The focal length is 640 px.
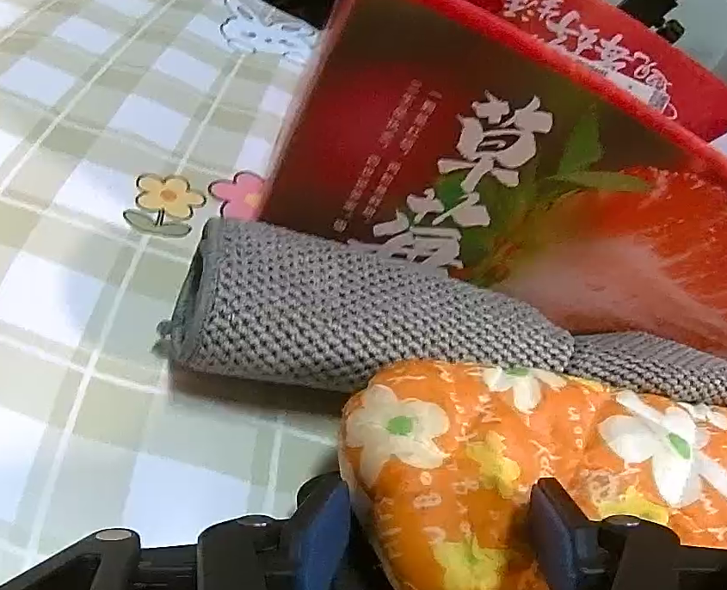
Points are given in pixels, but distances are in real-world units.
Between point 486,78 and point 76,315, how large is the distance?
15.5 cm

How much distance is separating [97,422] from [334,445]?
79mm

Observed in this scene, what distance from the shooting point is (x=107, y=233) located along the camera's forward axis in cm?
23.7

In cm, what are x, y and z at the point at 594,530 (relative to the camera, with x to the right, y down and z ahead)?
(4.1, 4.3, 10.6)

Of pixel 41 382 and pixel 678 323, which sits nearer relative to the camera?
pixel 41 382

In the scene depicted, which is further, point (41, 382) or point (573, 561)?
point (41, 382)

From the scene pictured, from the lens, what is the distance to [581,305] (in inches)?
9.66

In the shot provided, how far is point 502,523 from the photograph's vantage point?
0.142m

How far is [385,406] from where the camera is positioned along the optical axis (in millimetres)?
163

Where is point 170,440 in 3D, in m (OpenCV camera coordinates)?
(-0.061, 0.044, 0.190)

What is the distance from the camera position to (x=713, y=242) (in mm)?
220

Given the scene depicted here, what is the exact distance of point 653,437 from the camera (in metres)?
0.187

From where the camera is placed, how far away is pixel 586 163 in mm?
204

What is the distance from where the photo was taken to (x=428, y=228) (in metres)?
0.227

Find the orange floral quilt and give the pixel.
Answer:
[577, 484]

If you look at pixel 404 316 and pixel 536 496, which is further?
pixel 404 316

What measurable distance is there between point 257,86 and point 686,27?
3.841 feet

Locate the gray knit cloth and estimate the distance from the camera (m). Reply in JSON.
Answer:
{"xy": [354, 319], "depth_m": 0.206}

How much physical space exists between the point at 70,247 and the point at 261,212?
75 millimetres
